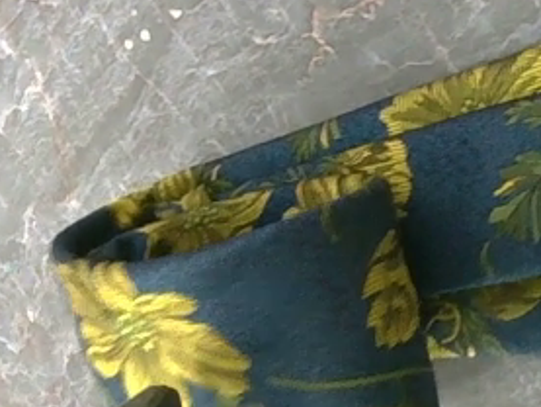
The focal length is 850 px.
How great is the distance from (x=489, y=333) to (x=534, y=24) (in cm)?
6.1

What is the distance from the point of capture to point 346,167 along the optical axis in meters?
0.180

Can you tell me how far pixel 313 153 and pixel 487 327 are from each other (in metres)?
0.055

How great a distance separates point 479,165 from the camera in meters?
0.157

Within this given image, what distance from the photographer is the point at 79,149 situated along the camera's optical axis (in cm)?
26.1

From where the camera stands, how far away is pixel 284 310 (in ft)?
0.463

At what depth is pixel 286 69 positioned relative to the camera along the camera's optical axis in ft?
0.656

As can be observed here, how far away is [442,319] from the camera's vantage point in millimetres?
175

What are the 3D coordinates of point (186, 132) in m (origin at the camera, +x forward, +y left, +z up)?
(0.227, 0.021, 0.018)

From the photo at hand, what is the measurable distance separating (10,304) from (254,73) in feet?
0.498

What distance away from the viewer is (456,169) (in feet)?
0.527

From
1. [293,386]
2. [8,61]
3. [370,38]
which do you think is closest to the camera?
[293,386]

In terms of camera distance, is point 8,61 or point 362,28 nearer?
point 362,28

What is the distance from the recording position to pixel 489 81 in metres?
0.160

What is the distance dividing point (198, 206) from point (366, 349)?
7.1 cm

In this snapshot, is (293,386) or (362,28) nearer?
(293,386)

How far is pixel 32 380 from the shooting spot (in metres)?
0.316

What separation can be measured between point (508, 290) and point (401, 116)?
42mm

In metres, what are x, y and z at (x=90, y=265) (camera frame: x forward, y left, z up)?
(0.157, 0.032, -0.011)

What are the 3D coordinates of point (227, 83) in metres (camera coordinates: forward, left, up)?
(0.214, 0.010, 0.029)

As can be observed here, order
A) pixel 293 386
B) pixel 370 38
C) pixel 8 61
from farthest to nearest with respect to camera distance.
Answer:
pixel 8 61 → pixel 370 38 → pixel 293 386

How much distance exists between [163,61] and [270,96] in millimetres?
37
